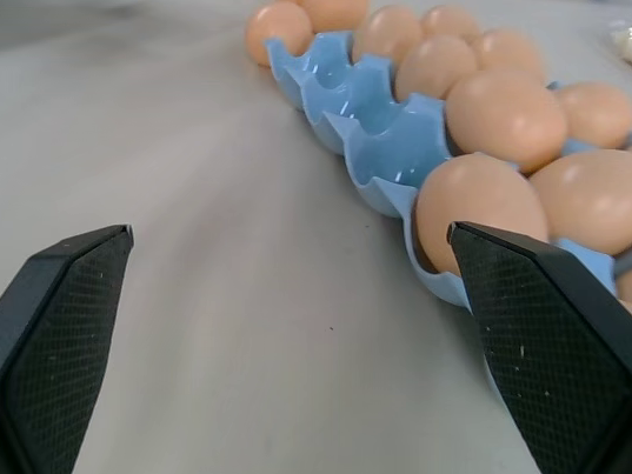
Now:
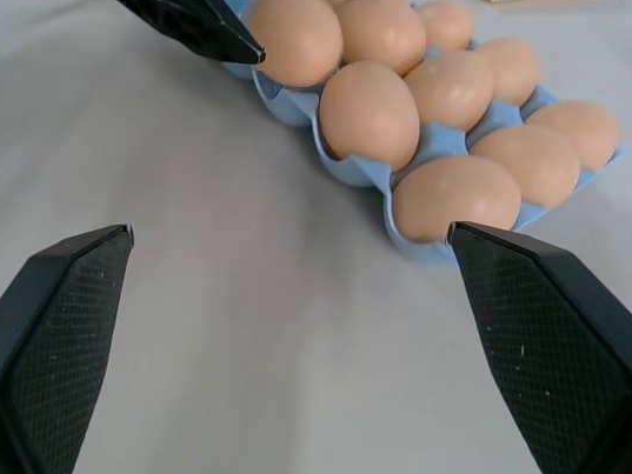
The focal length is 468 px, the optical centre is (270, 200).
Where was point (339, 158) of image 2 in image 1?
[435, 270]
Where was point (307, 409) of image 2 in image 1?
out of view
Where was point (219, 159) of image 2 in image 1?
[293, 246]
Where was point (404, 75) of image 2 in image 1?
[532, 172]
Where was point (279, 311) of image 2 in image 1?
[326, 460]
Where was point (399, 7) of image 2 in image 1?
[534, 91]
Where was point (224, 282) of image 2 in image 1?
[265, 406]
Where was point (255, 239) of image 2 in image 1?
[316, 354]
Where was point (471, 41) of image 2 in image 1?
[630, 135]
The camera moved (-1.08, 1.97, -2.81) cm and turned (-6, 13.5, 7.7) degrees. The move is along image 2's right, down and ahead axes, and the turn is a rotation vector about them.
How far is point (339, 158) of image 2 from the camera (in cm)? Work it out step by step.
In image 1: (435, 270)
Lens distortion: small
With the camera's turn undone = (435, 270) rotated by (6, -13.5, -7.7) degrees = (322, 204)
Disparity in y = 204 - 158 = 46 px
Pixels from centre = 204 - 200 = 4 px
Depth = (focal length · move down - pixels from centre · move ahead) / disparity = (468 · 1.97 - 4 · (-2.81)) / 46 = (921.96 - (-11.24)) / 46 = 933.2 / 46 = 20.3 cm
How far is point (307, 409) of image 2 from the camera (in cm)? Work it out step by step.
In image 1: out of view, so can't triangulate
Depth by eye ≈ 14.7 cm
